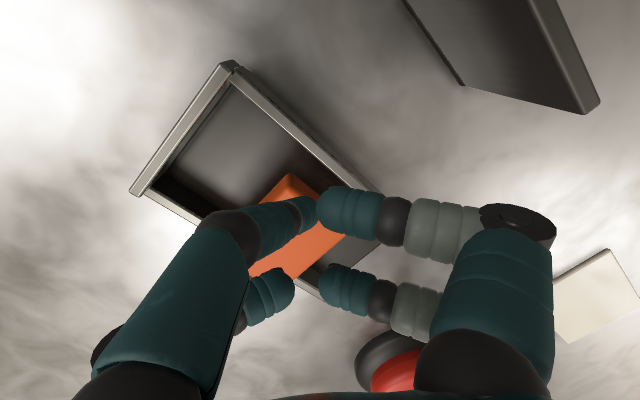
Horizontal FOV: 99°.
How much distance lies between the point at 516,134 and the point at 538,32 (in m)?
0.146

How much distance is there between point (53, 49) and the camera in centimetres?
16.7

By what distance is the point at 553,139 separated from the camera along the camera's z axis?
225mm

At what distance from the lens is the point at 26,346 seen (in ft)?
0.965

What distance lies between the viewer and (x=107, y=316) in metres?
0.282

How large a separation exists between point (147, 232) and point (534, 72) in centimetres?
28.1

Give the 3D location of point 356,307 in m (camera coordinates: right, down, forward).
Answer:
(0.014, 0.040, 0.102)

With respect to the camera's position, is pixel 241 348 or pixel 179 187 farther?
pixel 241 348

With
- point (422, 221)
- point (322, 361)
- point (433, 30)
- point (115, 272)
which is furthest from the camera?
point (322, 361)

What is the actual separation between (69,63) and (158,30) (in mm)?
61

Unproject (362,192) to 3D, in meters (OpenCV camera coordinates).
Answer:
(0.014, -0.002, 0.090)

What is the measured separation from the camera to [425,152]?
0.725 ft

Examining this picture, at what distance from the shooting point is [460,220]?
0.074m

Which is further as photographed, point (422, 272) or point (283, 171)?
point (422, 272)

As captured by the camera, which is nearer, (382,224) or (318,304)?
(382,224)

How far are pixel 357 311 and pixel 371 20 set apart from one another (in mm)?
171

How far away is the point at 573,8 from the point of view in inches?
7.05

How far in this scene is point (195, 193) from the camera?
0.678 ft

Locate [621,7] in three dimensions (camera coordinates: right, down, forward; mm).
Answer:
(200, -127, 181)

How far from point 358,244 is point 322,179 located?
2.91 inches

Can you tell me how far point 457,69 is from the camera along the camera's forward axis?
0.179m

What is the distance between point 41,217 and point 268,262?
7.62 inches

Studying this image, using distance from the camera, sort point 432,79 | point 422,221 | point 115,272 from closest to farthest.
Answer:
point 422,221 < point 432,79 < point 115,272
